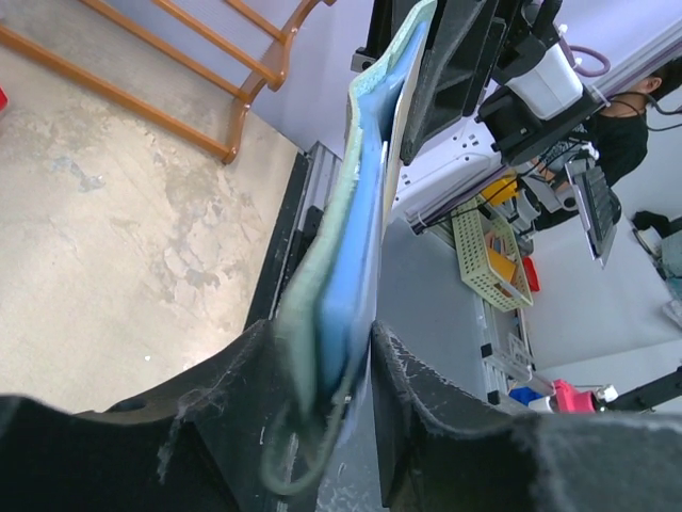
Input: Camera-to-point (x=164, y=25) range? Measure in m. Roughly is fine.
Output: approximately 0.70 m
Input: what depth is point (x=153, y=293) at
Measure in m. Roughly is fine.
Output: approximately 0.49 m
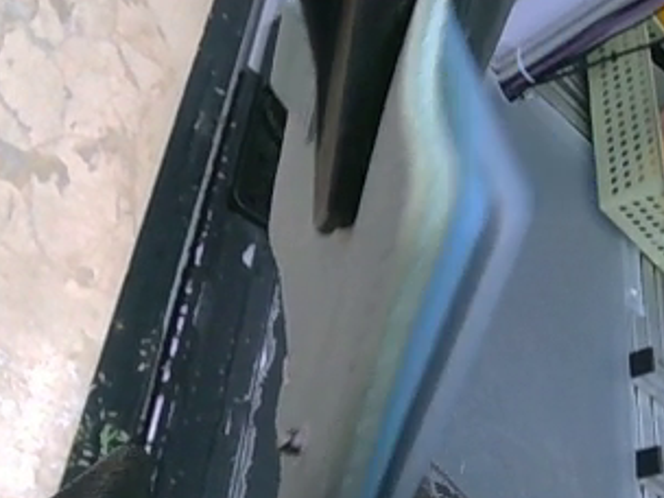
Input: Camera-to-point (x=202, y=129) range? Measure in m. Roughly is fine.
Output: approximately 0.60 m
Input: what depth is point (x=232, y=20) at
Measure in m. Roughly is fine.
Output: approximately 0.67 m
